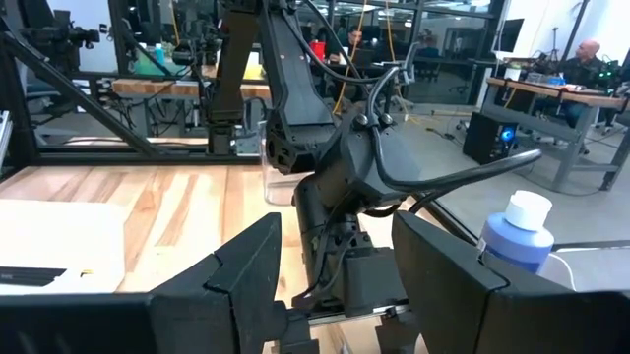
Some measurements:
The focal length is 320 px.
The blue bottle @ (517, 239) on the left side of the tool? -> No.
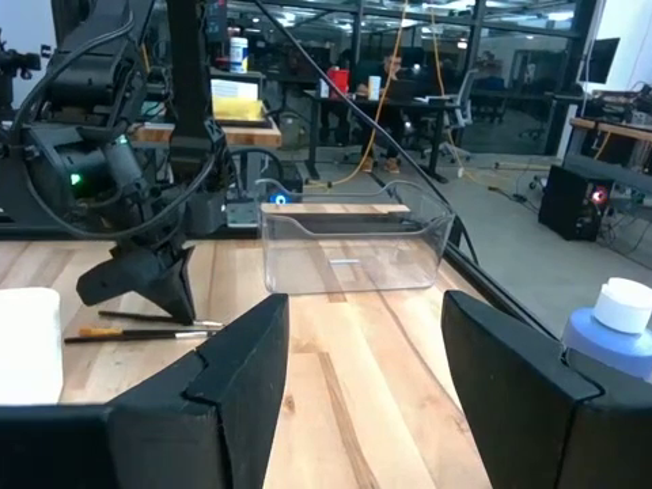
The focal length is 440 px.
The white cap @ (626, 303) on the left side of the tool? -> No.
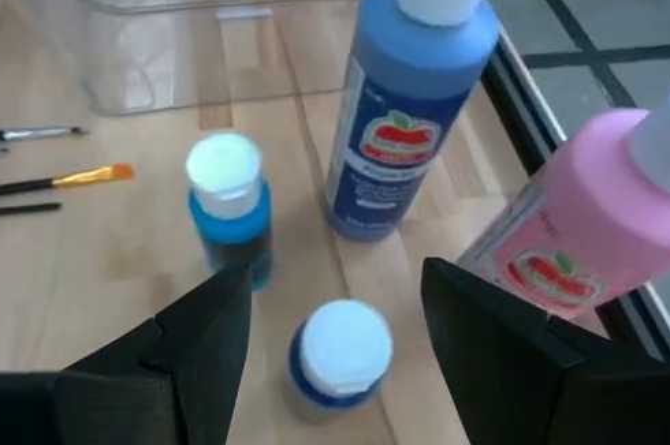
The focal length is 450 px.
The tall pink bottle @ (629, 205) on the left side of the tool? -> No.
